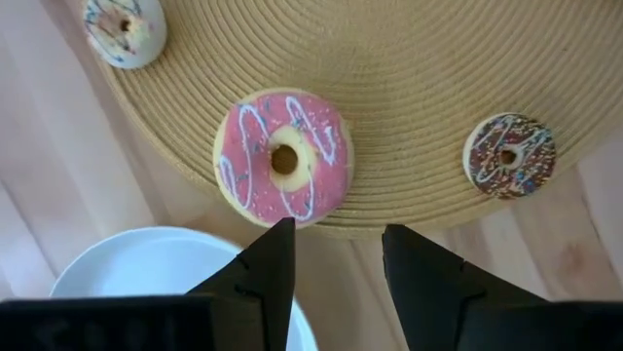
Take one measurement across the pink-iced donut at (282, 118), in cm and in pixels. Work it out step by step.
True size ~ 8.0 cm
Opposite edges: (213, 158), (353, 158)
Apparent size = 353 - 213 = 140 px
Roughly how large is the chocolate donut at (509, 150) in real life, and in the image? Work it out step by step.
True size ~ 4.7 cm
Opposite edges: (509, 113), (509, 198)
Apparent size = 198 - 113 = 85 px
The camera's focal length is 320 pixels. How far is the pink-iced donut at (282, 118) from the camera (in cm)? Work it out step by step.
Distance from the camera = focal length * true size / apparent size = 320 * 8.0 / 140 = 18.3 cm
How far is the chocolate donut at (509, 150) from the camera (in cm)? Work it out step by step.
Distance from the camera = focal length * true size / apparent size = 320 * 4.7 / 85 = 17.7 cm
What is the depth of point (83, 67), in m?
0.215
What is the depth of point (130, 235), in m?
0.204
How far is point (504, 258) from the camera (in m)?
0.197
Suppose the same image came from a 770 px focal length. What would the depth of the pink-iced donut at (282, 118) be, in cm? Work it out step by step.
Distance from the camera = focal length * true size / apparent size = 770 * 8.0 / 140 = 44.0 cm
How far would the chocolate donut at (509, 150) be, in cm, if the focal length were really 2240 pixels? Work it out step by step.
Distance from the camera = focal length * true size / apparent size = 2240 * 4.7 / 85 = 123.9 cm
